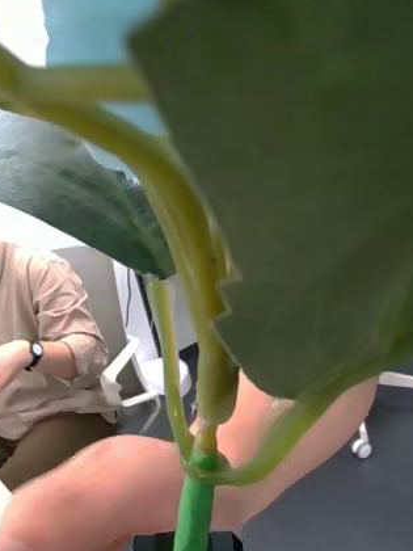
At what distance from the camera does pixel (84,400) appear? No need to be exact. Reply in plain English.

I'd say 4 feet.

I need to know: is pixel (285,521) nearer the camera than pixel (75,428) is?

Nope

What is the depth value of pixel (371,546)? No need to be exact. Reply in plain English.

Depth: 5 feet.

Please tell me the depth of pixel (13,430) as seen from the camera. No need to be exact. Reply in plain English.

4 feet from the camera.

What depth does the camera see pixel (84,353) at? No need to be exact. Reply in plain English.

I'd say 4 feet.

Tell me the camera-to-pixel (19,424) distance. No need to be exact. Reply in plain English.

It's roughly 4 feet from the lens.

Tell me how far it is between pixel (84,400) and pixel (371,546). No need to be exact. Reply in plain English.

Roughly 3 feet.

